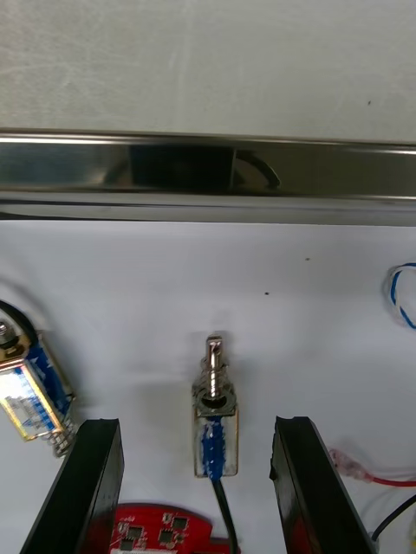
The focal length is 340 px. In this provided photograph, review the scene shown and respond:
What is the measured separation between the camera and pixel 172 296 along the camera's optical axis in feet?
0.36

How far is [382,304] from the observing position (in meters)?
0.12

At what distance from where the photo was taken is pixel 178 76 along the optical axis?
8.9 cm

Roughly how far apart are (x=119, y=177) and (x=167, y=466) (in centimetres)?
11.7

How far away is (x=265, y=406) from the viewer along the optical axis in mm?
127

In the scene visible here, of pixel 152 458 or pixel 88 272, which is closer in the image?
pixel 88 272

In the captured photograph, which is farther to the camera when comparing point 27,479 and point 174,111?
point 27,479

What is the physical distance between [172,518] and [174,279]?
10.8cm

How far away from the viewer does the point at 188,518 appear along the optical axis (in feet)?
0.47

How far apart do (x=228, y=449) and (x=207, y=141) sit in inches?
4.02

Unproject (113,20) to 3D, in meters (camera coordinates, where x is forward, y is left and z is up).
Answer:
(0.084, 0.021, 0.062)

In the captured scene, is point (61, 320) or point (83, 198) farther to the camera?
point (61, 320)

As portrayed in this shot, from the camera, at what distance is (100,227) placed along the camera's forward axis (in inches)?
3.92

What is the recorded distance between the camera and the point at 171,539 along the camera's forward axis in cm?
14.4

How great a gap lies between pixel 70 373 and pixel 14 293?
1.30 inches

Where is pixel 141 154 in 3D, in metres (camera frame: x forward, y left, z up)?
(0.066, 0.011, 0.022)

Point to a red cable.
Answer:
(397, 483)

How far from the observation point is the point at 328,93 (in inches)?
3.64
